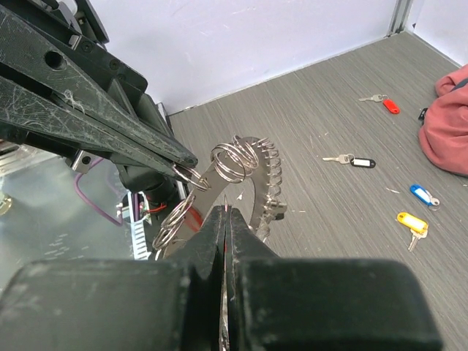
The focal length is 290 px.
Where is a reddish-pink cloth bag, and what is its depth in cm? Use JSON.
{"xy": [444, 131], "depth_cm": 53.9}
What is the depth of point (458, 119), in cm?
53.5
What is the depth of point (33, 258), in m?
0.60
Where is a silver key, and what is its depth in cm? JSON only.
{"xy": [417, 235], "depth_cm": 48.4}
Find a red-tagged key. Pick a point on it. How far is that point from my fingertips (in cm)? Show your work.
Where the fingertips would meet: pixel (225, 213), depth ~ 14.9 cm
Red-tagged key: pixel (389, 104), depth ~ 65.3 cm
Forward = object depth - fingertip depth = 65.3 - 14.9 = 50.4 cm
Right of the fingertips ~ 36.8 cm
Down from the fingertips ~ -18.9 cm
Total distance = sqrt(forward**2 + right**2 + down**2) = sqrt(50.4**2 + 36.8**2 + (-18.9)**2) = 65.2 cm
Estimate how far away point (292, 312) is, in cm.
3.1
